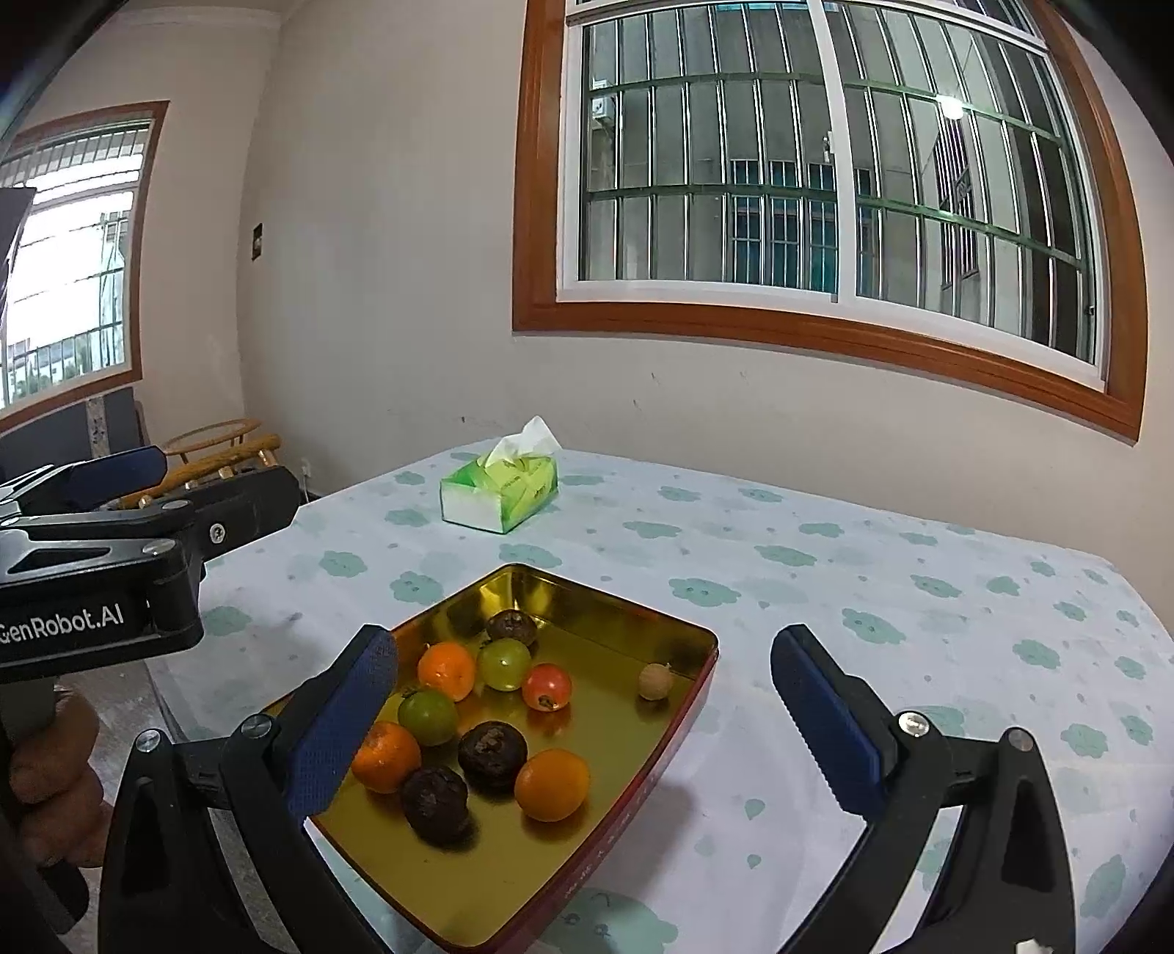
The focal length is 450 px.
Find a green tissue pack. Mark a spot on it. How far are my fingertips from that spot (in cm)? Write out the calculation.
Where the fingertips would meet: pixel (588, 623), depth ≈ 12.9 cm
Green tissue pack: pixel (507, 485), depth ≈ 51.0 cm
Ahead = object depth - fingertip depth = 51.0 - 12.9 = 38.1 cm
Right of the fingertips ≈ -8.9 cm
Down from the fingertips ≈ -5.2 cm
Straight-line distance = √(ahead² + right² + down²) = √(38.1² + (-8.9)² + (-5.2)²) = 39.5 cm
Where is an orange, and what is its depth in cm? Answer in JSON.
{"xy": [552, 783], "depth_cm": 18.6}
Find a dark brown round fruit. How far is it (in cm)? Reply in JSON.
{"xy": [491, 753], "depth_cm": 20.8}
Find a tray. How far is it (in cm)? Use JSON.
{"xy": [523, 882], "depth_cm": 15.6}
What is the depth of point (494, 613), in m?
0.342
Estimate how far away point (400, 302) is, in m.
1.218
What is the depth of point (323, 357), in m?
1.511
